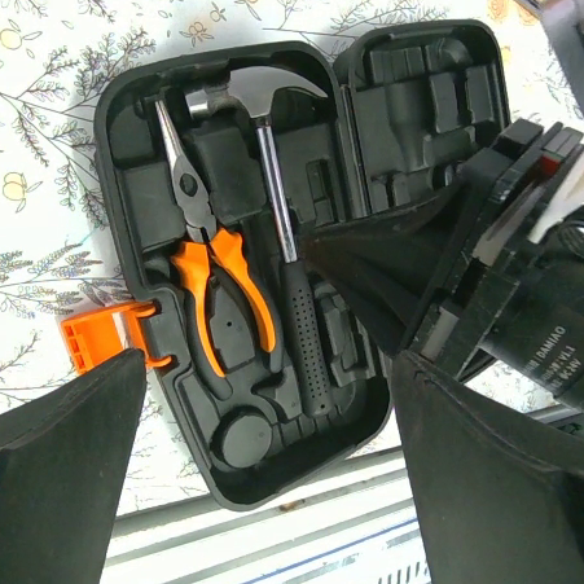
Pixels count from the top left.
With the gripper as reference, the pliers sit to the left.
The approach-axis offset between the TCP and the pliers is 11.5 cm.
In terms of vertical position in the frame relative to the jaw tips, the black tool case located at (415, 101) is further up.
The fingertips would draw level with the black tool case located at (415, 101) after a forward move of 23.9 cm.
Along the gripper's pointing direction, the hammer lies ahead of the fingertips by 17.0 cm.
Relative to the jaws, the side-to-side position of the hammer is 1.0 cm to the left.
